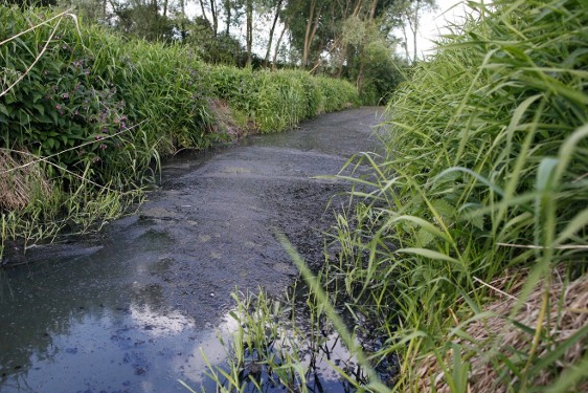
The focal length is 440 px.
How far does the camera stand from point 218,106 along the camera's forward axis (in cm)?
803

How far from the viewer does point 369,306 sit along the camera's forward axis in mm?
2296

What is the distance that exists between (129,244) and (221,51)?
22.6 metres

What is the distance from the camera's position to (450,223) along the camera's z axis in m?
1.87

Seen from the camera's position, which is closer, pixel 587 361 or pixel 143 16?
pixel 587 361

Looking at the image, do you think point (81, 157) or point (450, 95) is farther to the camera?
point (81, 157)

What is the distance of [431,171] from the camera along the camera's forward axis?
78.3 inches

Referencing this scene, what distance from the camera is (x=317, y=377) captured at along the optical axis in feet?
5.92

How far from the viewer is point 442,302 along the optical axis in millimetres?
1690

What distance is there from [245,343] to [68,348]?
0.82 m

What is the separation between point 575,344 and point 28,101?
374 cm

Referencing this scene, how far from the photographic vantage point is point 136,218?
3615 millimetres

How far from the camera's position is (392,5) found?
108 ft

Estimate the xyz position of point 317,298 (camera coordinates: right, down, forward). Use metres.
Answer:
(0.13, 0.55, 2.37)

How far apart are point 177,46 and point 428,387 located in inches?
250

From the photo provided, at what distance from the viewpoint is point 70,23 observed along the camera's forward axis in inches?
167

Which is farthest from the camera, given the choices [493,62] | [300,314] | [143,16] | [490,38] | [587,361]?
[143,16]

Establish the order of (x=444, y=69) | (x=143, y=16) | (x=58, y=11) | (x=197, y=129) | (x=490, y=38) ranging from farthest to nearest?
(x=143, y=16) > (x=197, y=129) > (x=58, y=11) > (x=444, y=69) > (x=490, y=38)

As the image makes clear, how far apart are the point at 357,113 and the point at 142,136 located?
1186cm

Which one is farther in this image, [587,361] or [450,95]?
[450,95]

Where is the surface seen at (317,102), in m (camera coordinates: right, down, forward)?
(0.72, -2.90, 13.52)

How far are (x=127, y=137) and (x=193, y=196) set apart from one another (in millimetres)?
992

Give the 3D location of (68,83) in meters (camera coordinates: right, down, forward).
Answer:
(-1.94, -0.97, 3.73)
